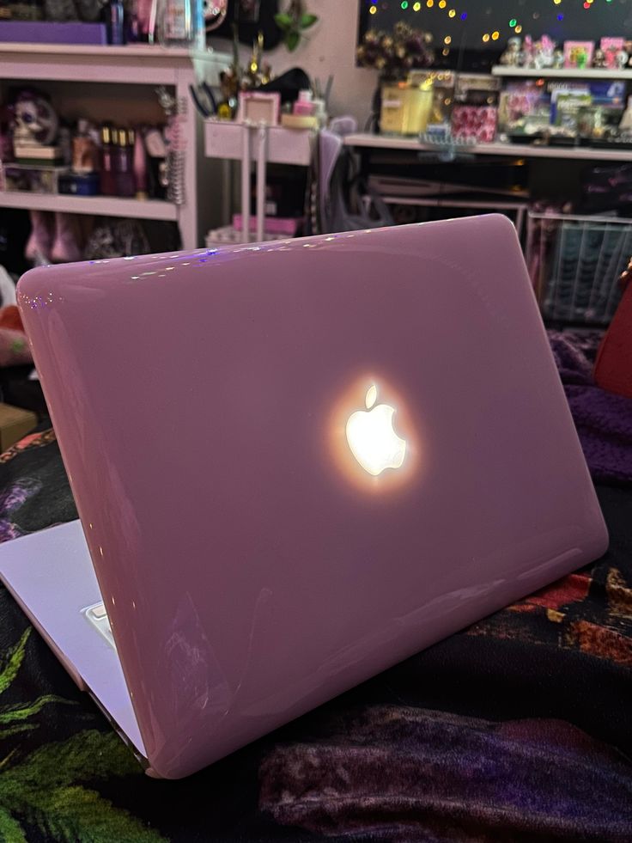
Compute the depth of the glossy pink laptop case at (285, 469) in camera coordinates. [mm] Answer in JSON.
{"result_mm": 698}
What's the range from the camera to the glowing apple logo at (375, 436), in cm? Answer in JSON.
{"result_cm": 72.0}
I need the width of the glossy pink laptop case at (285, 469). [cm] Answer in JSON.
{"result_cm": 29.9}
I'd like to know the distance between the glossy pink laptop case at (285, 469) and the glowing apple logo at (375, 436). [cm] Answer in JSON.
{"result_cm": 6.2}
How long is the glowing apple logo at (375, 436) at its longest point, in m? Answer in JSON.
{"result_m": 0.052}
